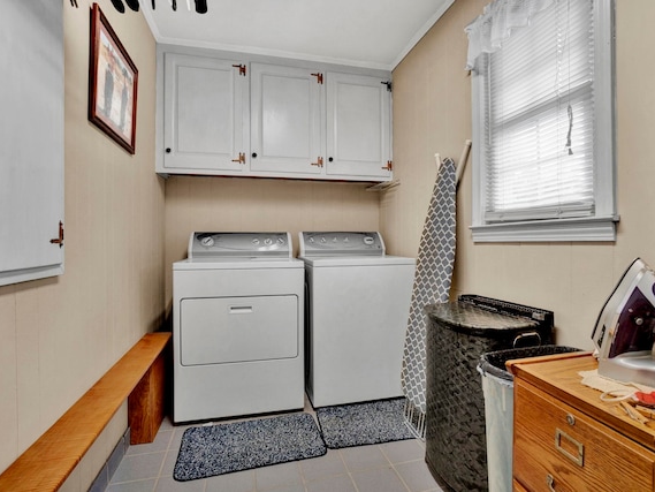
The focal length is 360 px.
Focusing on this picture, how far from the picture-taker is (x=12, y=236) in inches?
39.9

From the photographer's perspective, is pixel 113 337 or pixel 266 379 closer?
pixel 113 337

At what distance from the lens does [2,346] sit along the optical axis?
3.34ft

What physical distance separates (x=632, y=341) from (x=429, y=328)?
33.9 inches

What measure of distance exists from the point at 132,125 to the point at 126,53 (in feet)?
1.17

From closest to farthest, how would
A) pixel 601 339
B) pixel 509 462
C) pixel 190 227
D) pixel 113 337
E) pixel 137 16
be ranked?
pixel 601 339, pixel 509 462, pixel 113 337, pixel 137 16, pixel 190 227

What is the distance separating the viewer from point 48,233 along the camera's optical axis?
119 centimetres

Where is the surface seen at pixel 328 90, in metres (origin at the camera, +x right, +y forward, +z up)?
(0.01, 2.92, 1.27)

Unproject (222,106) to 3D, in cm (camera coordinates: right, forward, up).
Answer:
(-79, 275, 105)

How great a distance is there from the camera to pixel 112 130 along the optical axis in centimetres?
173

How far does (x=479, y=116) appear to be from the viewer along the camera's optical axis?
1.88 m

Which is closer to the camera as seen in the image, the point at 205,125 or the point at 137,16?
the point at 137,16

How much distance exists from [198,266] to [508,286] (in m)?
1.78

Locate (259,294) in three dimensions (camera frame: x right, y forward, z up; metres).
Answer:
(-0.44, 2.39, -0.32)

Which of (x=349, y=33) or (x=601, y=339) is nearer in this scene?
(x=601, y=339)

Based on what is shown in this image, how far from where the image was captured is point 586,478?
0.79m

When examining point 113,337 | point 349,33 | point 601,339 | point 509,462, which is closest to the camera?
point 601,339

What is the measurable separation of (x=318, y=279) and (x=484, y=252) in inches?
42.0

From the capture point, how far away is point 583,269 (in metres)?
1.32

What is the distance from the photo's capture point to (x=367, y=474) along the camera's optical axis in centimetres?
179

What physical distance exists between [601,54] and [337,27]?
1.75 metres

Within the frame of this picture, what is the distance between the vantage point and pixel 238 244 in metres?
2.92

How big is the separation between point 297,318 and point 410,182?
1.33m
